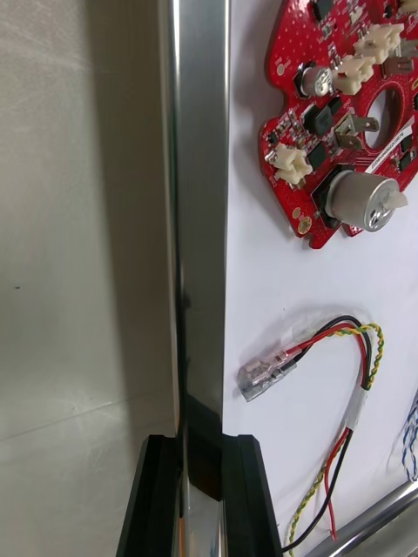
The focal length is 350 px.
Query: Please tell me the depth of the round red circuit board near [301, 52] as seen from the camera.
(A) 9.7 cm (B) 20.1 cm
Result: (A) 9.7 cm
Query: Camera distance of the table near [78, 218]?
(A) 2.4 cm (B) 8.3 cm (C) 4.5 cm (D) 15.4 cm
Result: (B) 8.3 cm
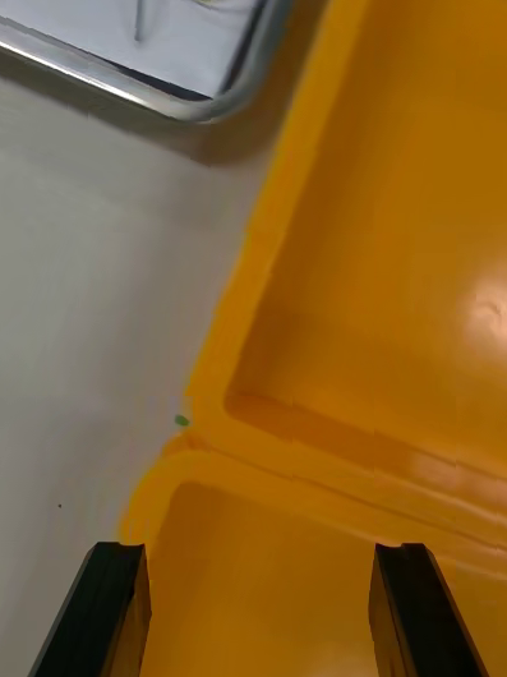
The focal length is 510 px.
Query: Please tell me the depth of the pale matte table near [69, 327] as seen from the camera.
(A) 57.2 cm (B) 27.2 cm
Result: (B) 27.2 cm
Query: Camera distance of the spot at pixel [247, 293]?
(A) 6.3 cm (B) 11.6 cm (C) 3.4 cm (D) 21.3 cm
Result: (D) 21.3 cm
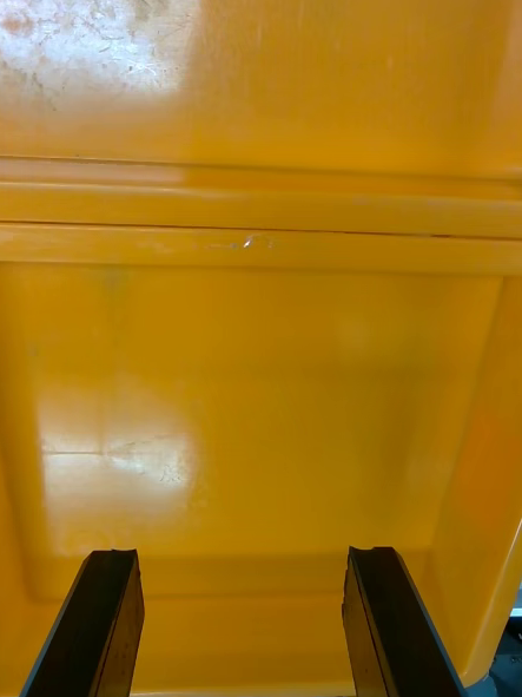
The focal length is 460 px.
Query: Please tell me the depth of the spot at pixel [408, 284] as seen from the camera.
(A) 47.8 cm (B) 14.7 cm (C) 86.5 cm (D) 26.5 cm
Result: (D) 26.5 cm
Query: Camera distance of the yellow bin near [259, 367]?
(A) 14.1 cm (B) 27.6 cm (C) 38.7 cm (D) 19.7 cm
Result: (B) 27.6 cm
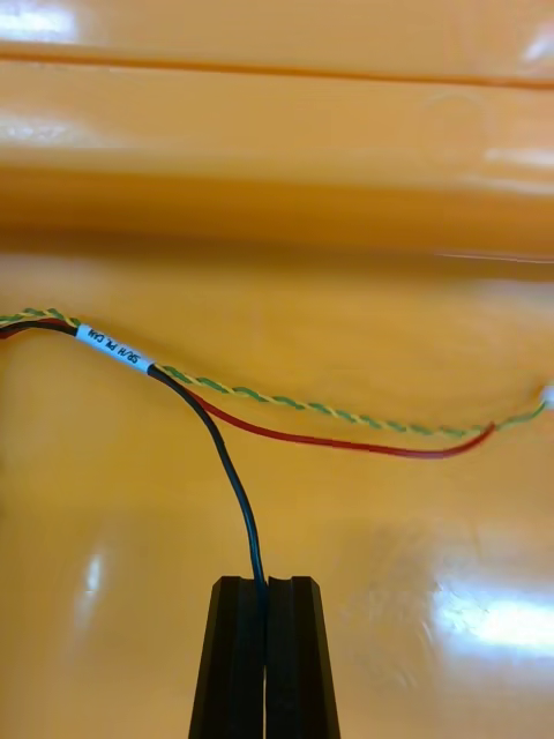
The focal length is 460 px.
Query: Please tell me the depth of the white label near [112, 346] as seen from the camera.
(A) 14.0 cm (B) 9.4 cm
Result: (A) 14.0 cm
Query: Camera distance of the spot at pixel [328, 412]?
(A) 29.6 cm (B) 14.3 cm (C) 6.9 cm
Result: (B) 14.3 cm
